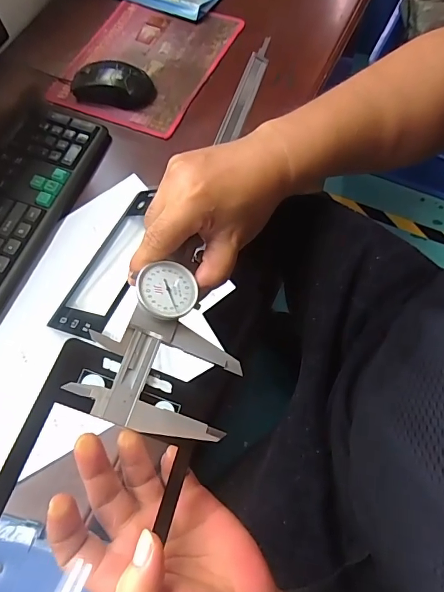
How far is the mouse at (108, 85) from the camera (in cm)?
59.2
